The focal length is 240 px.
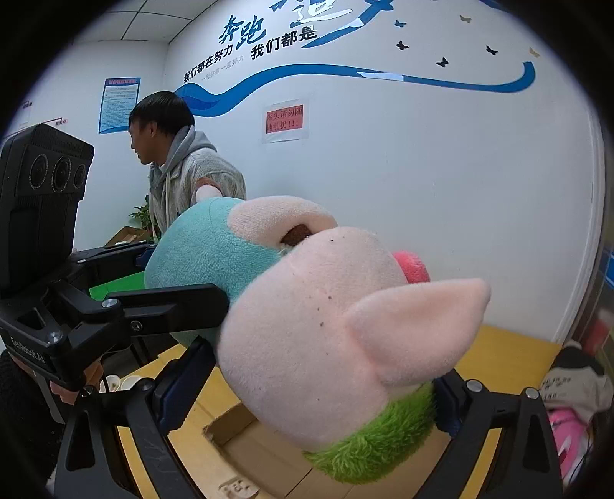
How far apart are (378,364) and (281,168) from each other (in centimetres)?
108.6

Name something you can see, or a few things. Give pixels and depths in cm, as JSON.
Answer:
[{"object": "grey hoodie", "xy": [184, 169], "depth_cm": 59.9}]

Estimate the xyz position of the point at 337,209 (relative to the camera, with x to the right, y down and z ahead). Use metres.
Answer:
(0.121, -0.230, 0.947)

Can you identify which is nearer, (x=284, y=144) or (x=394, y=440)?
(x=394, y=440)

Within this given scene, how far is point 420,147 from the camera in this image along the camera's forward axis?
0.68 metres

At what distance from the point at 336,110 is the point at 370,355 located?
3.211 ft

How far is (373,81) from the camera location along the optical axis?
0.67 meters

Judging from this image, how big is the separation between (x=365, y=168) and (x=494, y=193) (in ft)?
1.61

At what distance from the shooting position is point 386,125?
0.72m

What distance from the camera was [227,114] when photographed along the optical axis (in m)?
1.11

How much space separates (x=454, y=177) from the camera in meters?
0.65

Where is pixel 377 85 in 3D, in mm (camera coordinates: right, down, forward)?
(263, -680, 671)

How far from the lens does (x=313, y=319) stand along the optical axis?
80 millimetres

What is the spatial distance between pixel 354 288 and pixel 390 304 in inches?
0.62

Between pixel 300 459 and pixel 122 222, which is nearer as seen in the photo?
pixel 300 459

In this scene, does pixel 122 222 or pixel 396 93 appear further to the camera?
pixel 122 222

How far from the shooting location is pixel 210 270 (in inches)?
3.97

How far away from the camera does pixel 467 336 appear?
6.5cm
